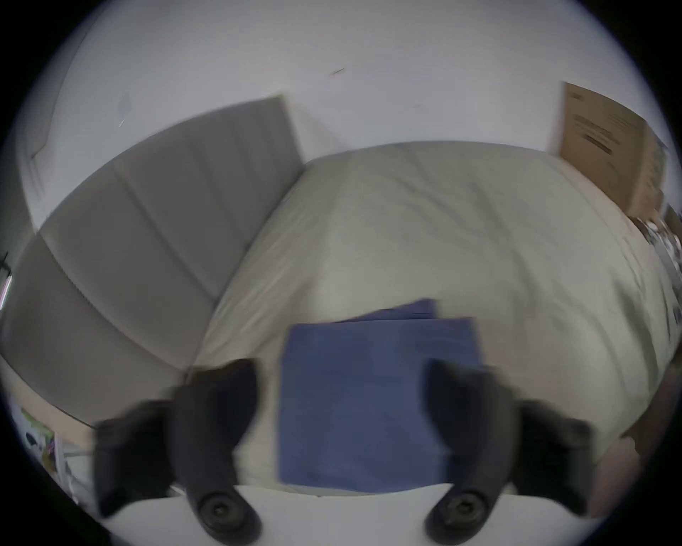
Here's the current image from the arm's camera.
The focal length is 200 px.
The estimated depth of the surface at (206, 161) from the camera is 32 centimeters.
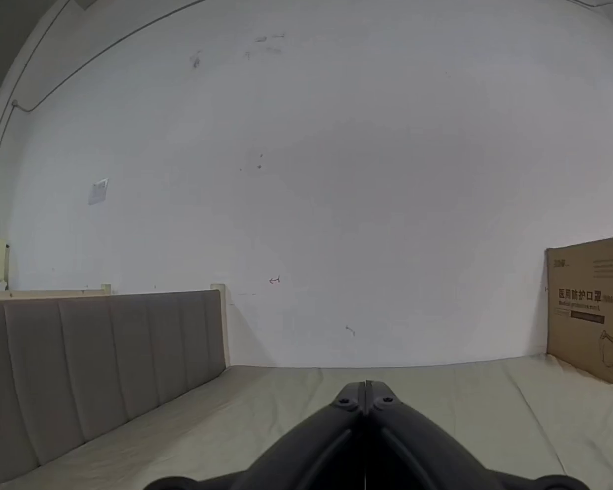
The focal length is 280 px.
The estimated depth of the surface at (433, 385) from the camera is 81 centimeters.
